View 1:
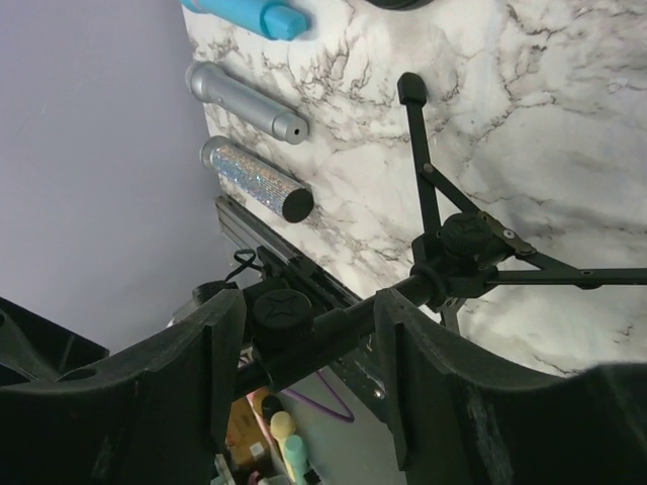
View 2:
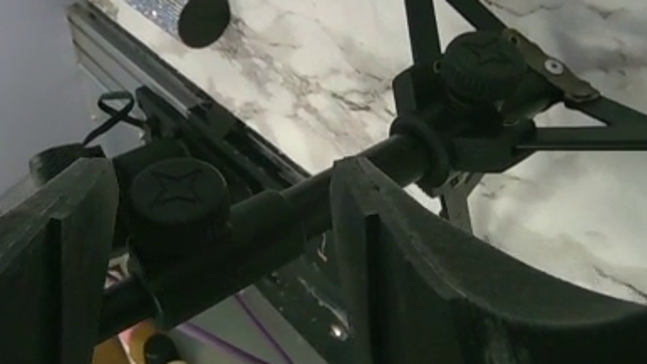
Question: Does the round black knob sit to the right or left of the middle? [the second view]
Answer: right

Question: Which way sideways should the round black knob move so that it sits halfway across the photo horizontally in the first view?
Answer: left

